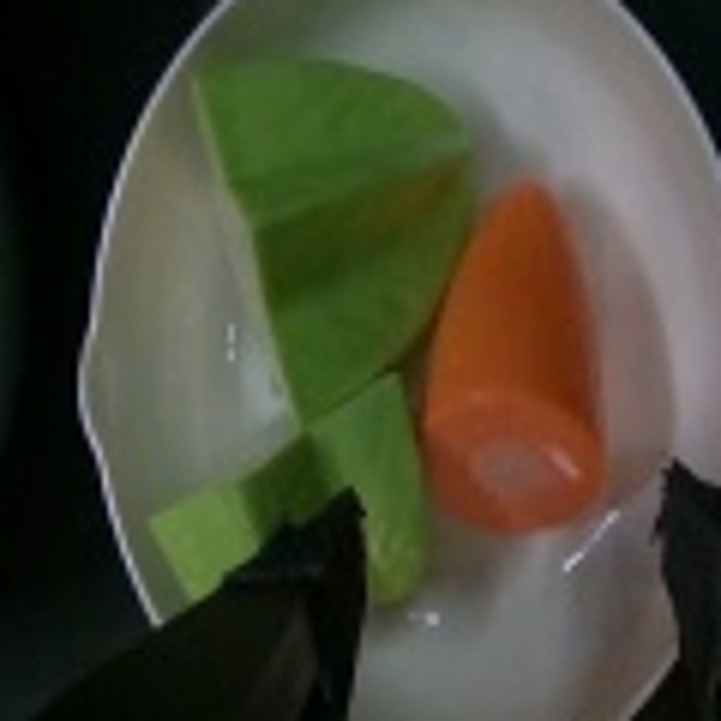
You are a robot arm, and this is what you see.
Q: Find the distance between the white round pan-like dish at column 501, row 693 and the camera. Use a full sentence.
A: The white round pan-like dish at column 501, row 693 has a depth from the camera of 17.3 centimeters.
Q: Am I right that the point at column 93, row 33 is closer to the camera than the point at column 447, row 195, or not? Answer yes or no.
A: no
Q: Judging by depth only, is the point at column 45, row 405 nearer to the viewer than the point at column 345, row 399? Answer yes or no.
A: no
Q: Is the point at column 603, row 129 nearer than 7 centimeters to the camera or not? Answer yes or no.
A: no
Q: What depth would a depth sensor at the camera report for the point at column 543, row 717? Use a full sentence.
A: The scene depth at the point at column 543, row 717 is 16.6 centimeters.
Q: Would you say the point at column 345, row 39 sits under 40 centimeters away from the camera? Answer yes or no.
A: yes
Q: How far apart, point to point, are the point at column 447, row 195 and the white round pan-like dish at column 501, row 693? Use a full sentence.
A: The 3D distance between the point at column 447, row 195 and the white round pan-like dish at column 501, row 693 comes to 7.0 centimeters.
